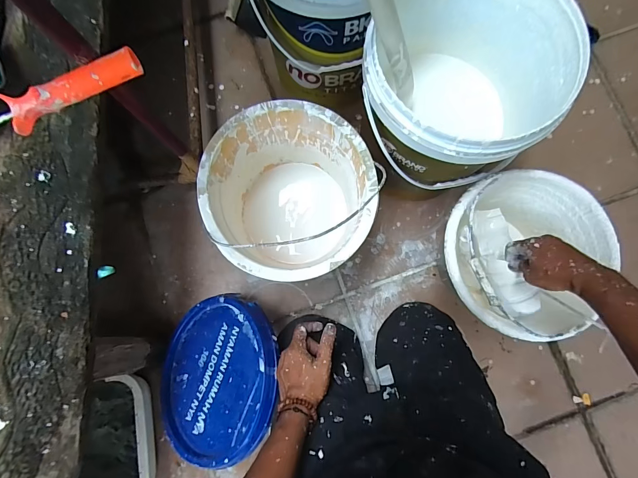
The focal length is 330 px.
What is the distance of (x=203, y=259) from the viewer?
794mm

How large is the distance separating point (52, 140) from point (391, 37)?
51.9cm

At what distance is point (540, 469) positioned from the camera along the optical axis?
0.431 m

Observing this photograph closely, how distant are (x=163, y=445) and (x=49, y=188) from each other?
0.574m

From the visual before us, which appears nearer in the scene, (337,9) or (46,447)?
(46,447)

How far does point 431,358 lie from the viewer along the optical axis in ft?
1.852

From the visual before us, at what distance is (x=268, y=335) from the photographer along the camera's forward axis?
600 mm

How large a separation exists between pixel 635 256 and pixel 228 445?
99.5 cm

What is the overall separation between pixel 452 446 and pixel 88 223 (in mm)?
611

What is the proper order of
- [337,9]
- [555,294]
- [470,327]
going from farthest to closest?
[470,327] > [555,294] > [337,9]

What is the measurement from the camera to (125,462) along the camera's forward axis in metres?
0.689

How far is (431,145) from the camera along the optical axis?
0.478 m

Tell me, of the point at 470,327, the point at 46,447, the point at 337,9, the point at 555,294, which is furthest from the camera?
the point at 470,327

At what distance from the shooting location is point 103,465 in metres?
0.681

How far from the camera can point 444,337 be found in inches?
23.55

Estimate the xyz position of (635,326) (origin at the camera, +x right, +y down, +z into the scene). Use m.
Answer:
(0.346, 0.096, 0.366)

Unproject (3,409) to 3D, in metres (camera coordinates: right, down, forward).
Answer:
(-0.403, 0.218, 0.427)

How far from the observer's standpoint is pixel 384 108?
0.483 meters

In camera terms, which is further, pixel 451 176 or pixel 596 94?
pixel 596 94

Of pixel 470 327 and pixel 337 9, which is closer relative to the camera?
pixel 337 9

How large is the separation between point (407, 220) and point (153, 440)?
721 mm

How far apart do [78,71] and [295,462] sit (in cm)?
53.4

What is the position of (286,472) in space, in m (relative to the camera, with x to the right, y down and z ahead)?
(-0.039, 0.283, 0.405)
